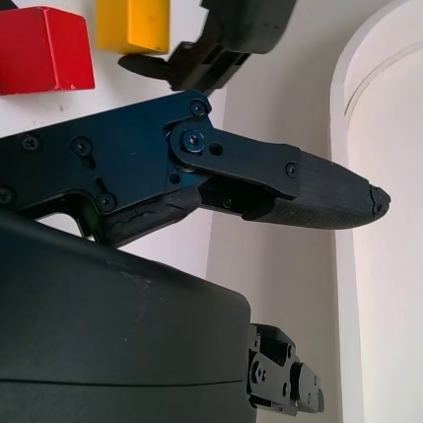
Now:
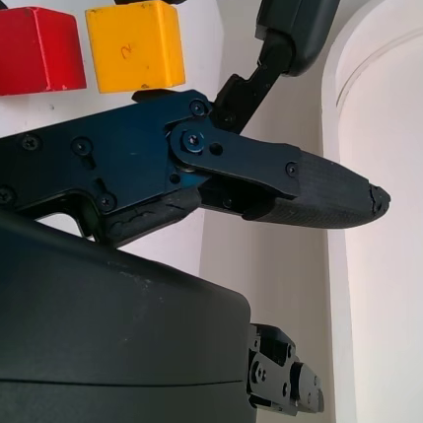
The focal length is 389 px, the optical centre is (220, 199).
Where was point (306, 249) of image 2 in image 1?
[313, 258]
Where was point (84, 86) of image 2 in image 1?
[92, 86]
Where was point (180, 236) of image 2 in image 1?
[186, 242]
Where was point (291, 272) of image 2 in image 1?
[297, 281]
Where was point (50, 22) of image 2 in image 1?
[60, 22]
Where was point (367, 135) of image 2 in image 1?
[375, 144]
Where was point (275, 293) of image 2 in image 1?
[281, 301]
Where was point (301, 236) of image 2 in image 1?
[308, 244]
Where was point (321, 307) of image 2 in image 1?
[328, 316]
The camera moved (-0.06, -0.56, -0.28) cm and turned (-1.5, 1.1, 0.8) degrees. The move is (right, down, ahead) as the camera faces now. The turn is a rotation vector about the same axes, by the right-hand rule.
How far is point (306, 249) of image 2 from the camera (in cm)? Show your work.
Match in image 1: (313, 258)
Lens distortion: small
Without the rotation = (313, 258) rotated by (1.5, -1.1, -0.8) degrees = (306, 246)
Shift in y = 246 - 249 = -3 px, too small to triangulate
Depth ≈ 64.4 cm
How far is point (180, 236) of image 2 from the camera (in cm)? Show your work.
Match in image 1: (186, 242)
Lens distortion: small
Without the rotation = (186, 242) rotated by (1.5, -1.1, -0.8) degrees = (179, 232)
Shift in y = 232 - 236 = -4 px, too small to triangulate
Depth ≈ 62.1 cm
